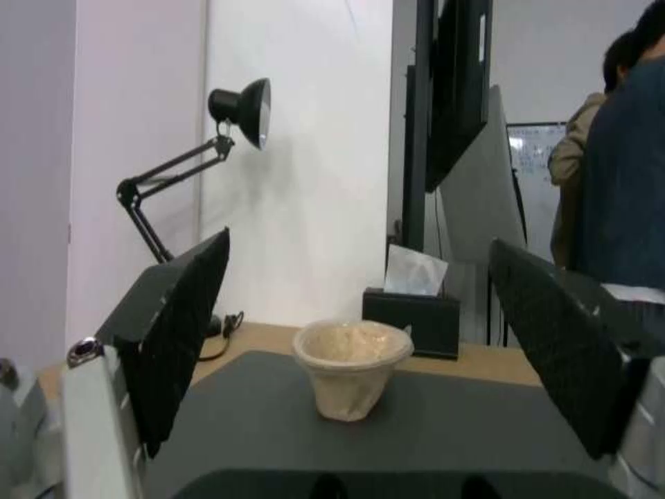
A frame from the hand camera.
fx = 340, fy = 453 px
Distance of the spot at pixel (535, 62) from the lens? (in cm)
275.9 cm
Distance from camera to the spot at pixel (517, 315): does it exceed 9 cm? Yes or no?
yes
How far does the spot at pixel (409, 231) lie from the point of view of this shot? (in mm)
1031 mm
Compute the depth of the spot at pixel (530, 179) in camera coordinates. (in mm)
2669 mm
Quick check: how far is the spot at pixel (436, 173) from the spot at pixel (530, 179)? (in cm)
194.8 cm
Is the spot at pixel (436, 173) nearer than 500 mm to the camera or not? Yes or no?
no
